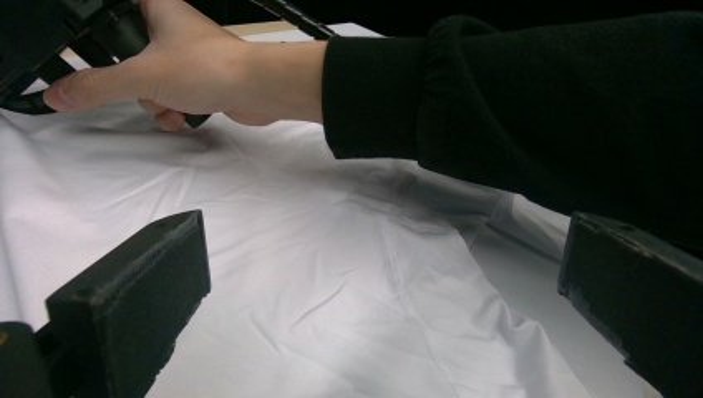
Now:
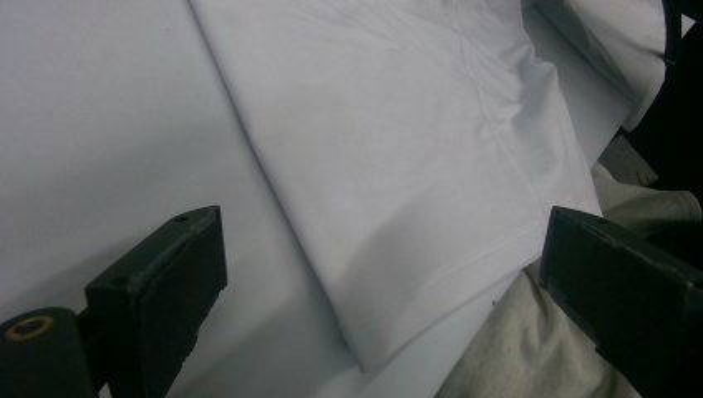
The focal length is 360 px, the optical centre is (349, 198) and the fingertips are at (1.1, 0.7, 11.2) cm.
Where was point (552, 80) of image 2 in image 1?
[542, 339]
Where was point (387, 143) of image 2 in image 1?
out of view
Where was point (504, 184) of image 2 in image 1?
out of view
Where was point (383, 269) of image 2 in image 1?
out of view
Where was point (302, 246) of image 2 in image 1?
out of view
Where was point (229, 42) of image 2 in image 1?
out of view
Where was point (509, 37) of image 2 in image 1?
[474, 294]
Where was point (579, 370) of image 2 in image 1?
out of view
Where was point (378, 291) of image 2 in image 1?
out of view
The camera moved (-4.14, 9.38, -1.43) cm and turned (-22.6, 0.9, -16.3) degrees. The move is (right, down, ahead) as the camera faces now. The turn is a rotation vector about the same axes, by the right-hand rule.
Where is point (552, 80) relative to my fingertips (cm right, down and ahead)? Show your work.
Same point in image 1: (542, 339)
Lens distortion: small
Without the rotation = (542, 339) rotated by (22.6, -0.9, 16.3) degrees = (494, 234)
Shift in y = 234 - 80 = 154 px
Pixels from centre = 234 - 198 = 36 px
Depth = (focal length × move down - pixels from centre × move ahead) / shift = (360 × 9.38 - 36 × (-1.43)) / 154 = (3376.8 - (-51.48)) / 154 = 3428.28 / 154 = 22.3 cm
Right of the camera ≈ 12.7 cm
Down from the camera ≈ -7.4 cm
Offset = (right, down, depth) - fingertips = (12.7, -7.4, 22.3) - (1.1, 0.7, 11.2) = (11.6, -8.1, 11.1) cm
Between the fingers? no
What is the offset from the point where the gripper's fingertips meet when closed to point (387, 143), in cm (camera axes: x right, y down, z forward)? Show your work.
Same point in image 1: out of view, so can't triangulate
Depth by eye ≈ 15.4 cm
Right of the camera = (x - centre x) × depth / focal length = (387 - 349) × 15.4 / 360 = 1.6 cm
Down from the camera = (y - centre y) × depth / focal length = (143 - 198) × 15.4 / 360 = -2.4 cm
Offset = (right, down, depth) - fingertips = (1.6, -2.4, 15.4) - (1.1, 0.7, 11.2) = (0.5, -3.1, 4.2) cm
Between the fingers? no
